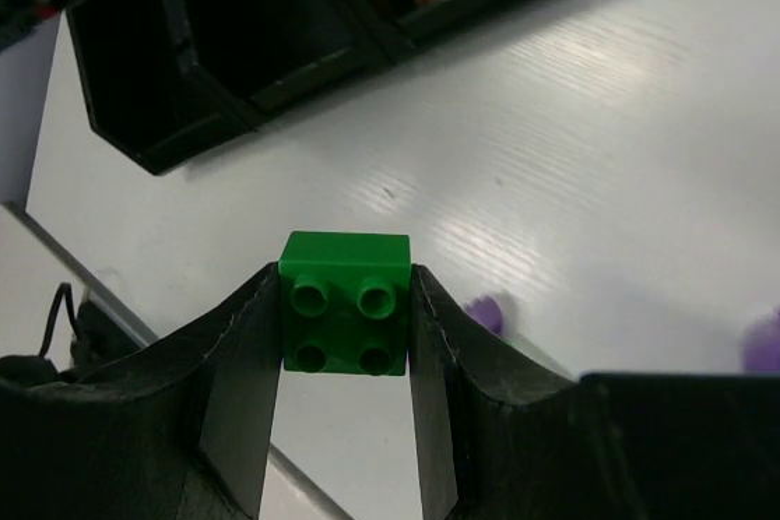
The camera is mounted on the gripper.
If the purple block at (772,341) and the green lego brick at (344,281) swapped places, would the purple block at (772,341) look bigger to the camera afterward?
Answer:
yes
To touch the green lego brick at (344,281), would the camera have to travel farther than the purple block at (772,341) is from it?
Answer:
no
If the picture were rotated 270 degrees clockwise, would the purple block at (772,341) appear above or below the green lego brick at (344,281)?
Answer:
above
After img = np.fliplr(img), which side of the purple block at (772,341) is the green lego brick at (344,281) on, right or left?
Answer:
right
